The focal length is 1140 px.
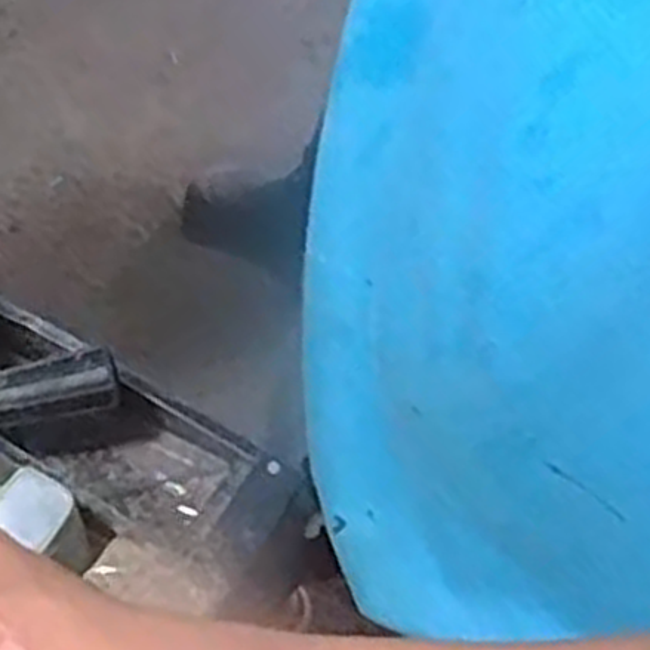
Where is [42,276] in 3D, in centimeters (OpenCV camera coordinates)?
(-41.2, -7.1, 162.8)

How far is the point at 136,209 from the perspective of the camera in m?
1.71

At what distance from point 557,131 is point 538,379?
0.275ft

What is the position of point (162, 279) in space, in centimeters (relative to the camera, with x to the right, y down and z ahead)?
(-23.3, -6.6, 161.5)

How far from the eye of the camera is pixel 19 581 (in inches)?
13.14

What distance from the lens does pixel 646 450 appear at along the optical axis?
0.33m

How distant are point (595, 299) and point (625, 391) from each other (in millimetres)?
29

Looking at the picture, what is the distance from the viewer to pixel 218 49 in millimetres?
1898

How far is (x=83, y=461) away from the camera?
589 millimetres

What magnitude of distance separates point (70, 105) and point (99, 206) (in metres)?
0.20

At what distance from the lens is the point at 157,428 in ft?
1.97

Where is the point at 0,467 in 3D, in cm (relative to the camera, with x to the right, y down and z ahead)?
(-15.7, 6.9, 54.3)

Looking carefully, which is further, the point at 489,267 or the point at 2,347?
the point at 2,347

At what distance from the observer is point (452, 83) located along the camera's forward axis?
0.34 m

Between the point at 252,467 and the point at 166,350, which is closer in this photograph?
the point at 252,467

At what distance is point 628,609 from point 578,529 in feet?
0.10

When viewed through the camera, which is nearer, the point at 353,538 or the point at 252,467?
the point at 353,538

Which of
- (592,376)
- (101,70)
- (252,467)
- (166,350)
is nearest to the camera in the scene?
(592,376)

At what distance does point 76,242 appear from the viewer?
1.67 m

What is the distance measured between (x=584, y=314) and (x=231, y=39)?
168.0 cm

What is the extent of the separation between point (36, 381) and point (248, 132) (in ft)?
4.45

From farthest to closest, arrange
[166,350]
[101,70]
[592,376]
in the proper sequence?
[101,70]
[166,350]
[592,376]

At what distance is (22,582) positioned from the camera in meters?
0.33
